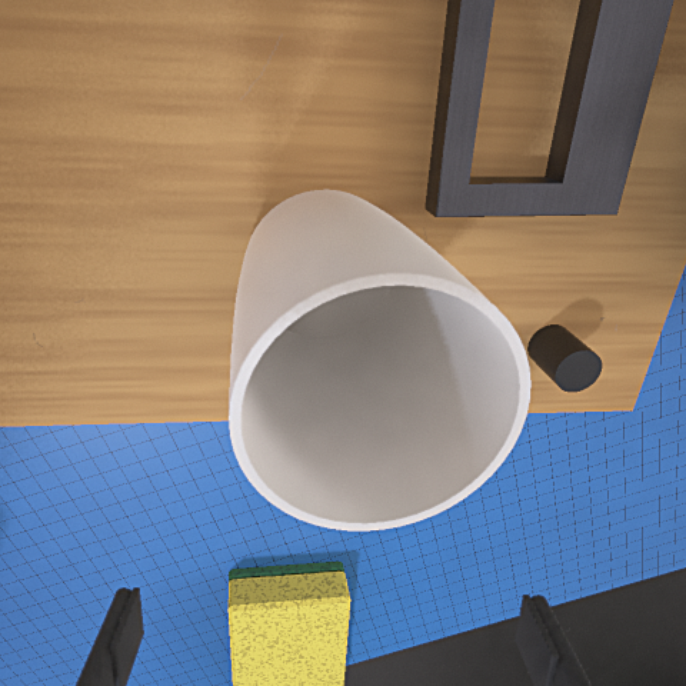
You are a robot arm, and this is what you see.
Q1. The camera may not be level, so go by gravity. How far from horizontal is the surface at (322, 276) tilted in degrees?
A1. 90°

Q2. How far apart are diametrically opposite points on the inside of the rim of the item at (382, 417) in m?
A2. 0.069 m

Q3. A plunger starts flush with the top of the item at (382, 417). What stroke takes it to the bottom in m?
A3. 0.106 m

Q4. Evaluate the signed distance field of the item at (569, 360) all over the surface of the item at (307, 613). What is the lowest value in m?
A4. 0.151 m

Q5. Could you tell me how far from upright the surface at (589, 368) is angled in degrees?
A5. 90°

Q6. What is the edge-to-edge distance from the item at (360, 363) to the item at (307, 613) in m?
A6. 0.136 m

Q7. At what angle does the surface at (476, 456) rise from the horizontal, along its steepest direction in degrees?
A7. 90°

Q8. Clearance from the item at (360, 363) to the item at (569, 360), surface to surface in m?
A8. 0.070 m

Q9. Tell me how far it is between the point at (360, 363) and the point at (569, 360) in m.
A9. 0.090 m

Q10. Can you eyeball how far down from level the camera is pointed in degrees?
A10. 61°

